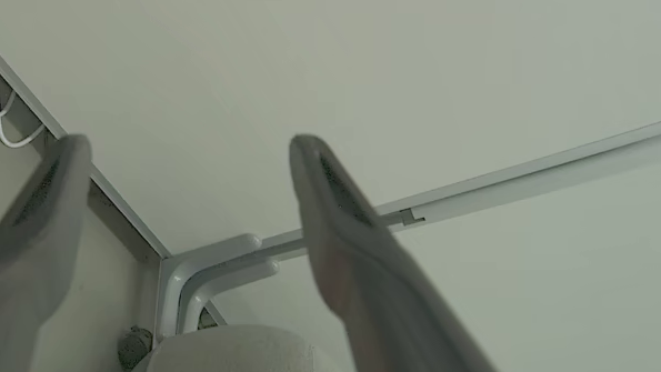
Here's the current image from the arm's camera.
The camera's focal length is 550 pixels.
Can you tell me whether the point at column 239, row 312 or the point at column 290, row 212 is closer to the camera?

The point at column 290, row 212

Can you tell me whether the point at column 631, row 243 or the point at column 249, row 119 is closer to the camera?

The point at column 249, row 119

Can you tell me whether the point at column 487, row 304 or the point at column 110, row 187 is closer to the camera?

The point at column 110, row 187

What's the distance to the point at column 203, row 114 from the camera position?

29.5 inches

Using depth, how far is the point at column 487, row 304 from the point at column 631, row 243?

10.3 inches

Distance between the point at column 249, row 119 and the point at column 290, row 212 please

8.1 inches

